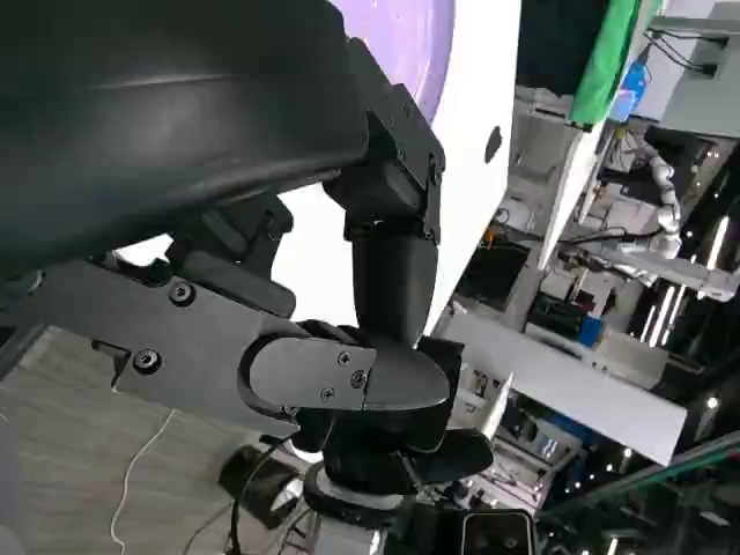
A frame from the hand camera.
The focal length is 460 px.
How far away does the plate located at <404, 35> sit from the point where this was shot (m)? Just the number.
0.35

Can you tell how far the spot at pixel <717, 397> is from the camera (m)? Just the number.
3.53

Does the camera see the spot at pixel <722, 102> at a greater distance than the spot at pixel <623, 406>? Yes or no?
No.

